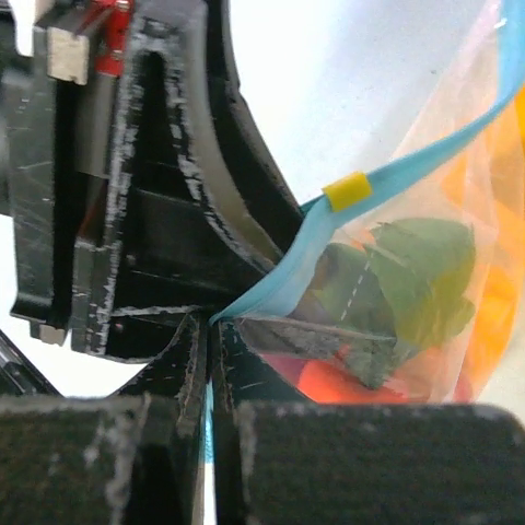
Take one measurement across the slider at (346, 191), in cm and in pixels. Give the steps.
True span: about 1.5 cm
Edge pixels: (329, 201), (368, 181)
Span in pixels = sqrt((368 - 329)^2 + (201 - 181)^2) = 44 px
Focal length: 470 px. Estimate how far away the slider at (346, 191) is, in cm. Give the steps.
Distance from the camera = focal length * true span / span in pixels = 470 * 1.5 / 44 = 16.0 cm
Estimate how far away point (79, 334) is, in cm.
13.6
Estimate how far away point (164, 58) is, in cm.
8.3
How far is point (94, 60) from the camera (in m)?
0.092
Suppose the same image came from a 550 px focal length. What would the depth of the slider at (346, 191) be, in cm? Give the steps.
Distance from the camera = focal length * true span / span in pixels = 550 * 1.5 / 44 = 18.8 cm
